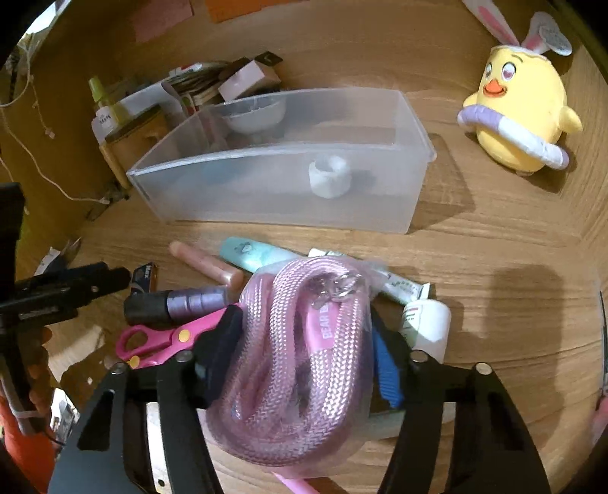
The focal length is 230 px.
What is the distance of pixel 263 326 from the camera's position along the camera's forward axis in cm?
10.1

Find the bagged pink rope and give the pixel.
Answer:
(300, 364)

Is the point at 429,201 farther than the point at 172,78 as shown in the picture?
No

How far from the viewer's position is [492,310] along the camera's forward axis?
0.118 m

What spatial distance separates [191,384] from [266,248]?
0.375 ft

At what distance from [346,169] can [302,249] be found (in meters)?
0.070

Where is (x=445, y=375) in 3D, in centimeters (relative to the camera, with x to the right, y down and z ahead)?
(5.3, 4.4, 6.4)

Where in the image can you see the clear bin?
(281,190)

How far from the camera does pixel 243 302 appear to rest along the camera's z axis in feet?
0.365

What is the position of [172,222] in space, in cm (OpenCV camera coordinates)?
(-14.1, -3.4, 23.3)

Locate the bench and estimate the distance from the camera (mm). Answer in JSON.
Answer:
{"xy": [494, 247], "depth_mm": 147}

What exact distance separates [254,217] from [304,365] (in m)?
0.138

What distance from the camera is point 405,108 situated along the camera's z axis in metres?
0.171

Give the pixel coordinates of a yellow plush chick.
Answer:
(521, 114)

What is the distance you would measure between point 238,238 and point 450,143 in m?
0.301

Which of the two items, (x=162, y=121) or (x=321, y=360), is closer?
(x=321, y=360)

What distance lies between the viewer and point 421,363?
69mm

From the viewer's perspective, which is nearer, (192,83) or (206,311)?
(206,311)

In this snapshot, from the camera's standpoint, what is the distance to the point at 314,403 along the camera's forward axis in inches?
3.10

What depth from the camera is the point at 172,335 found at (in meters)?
0.130

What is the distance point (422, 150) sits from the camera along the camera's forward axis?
0.377 feet
